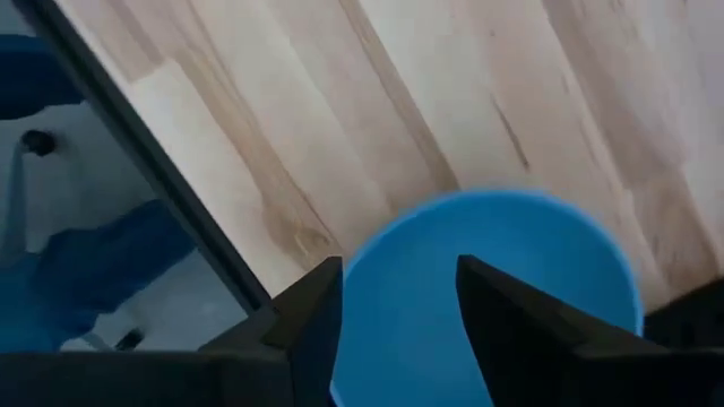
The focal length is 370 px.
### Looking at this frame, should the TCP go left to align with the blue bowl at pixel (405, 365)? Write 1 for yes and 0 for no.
0

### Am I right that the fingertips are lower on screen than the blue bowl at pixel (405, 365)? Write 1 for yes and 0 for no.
0

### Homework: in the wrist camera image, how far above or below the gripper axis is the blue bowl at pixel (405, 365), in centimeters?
down by 11 cm

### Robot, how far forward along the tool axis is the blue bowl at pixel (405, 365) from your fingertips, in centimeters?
8 cm

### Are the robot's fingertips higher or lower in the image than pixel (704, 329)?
higher

